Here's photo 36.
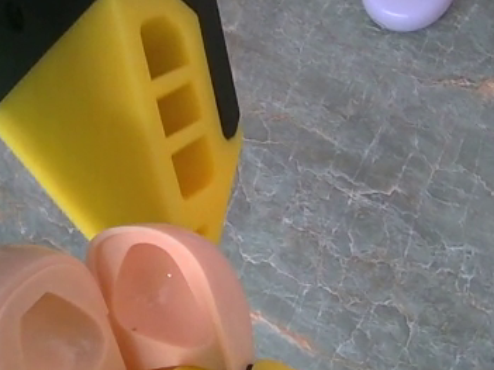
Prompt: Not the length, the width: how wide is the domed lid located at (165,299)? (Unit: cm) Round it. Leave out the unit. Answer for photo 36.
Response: 2

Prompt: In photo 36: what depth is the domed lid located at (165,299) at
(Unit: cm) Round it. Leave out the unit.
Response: 8

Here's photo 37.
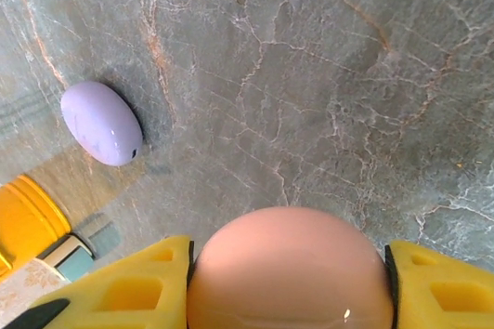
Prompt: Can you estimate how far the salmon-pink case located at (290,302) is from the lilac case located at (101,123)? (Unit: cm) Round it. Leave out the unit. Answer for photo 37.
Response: 15

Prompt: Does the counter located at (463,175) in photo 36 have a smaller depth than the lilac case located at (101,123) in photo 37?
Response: Nope.

